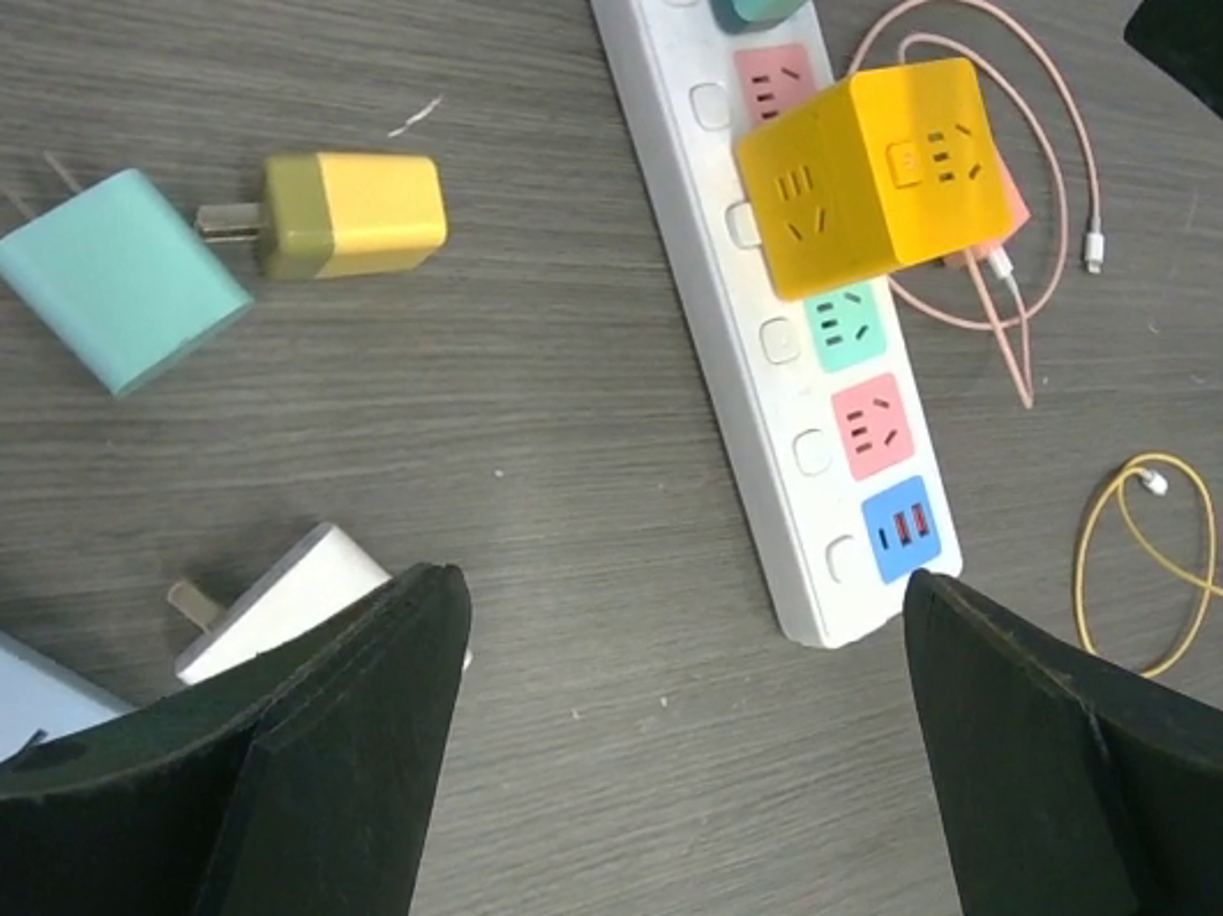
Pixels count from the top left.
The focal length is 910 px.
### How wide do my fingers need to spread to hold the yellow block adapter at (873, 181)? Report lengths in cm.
7.9

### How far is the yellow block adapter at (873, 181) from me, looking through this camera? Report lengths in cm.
26.6

